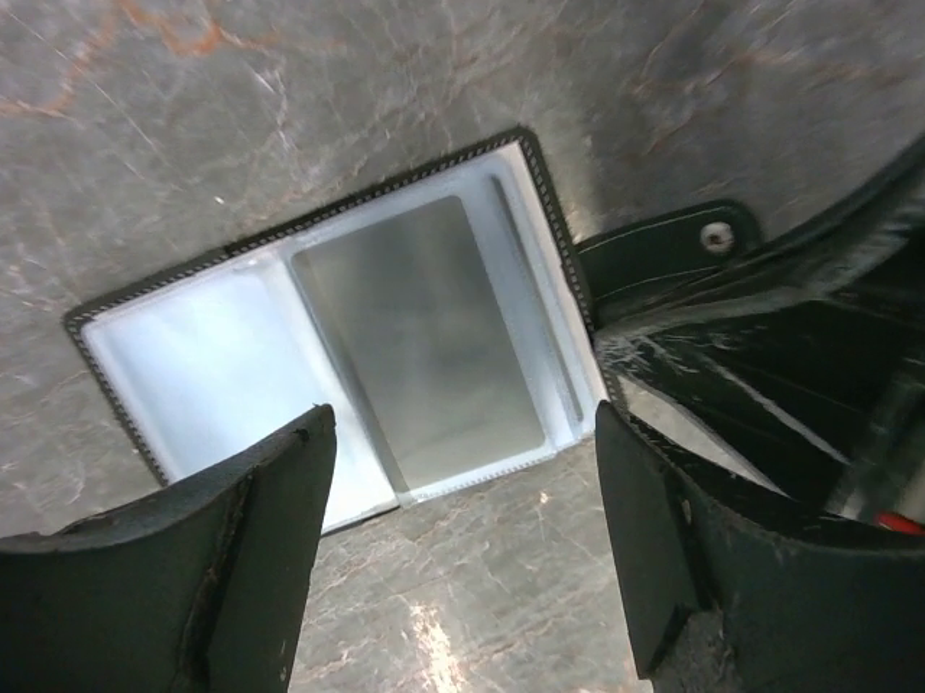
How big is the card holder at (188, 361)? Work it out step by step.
Real size ≈ 16.1 cm
Opposite edges: (142, 452), (579, 273)
Apparent size = √((579 − 142)² + (452 − 273)²) = 472 px
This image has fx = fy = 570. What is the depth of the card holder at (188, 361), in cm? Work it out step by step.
Distance = focal length × real size / apparent size = 570 × 16.1 / 472 = 19.4 cm
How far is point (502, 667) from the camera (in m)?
0.226
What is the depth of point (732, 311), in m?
0.129
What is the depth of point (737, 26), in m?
0.169
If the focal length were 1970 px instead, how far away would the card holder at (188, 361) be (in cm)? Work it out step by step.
Distance = focal length × real size / apparent size = 1970 × 16.1 / 472 = 67.2 cm
